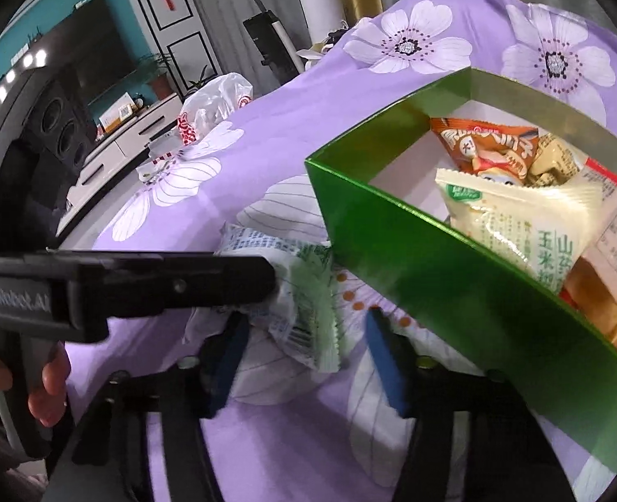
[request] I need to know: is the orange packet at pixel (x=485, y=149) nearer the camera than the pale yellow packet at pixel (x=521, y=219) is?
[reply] No.
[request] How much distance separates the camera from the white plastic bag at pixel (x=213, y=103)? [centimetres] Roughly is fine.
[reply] About 57 centimetres.
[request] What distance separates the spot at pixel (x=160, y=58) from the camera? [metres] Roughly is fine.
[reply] About 1.30 metres.
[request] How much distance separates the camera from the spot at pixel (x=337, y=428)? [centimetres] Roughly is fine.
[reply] About 9 centimetres.
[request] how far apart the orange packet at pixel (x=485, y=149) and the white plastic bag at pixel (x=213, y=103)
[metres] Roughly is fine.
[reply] About 0.68 metres.
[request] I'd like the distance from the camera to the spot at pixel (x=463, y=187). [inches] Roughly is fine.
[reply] About 3 inches.
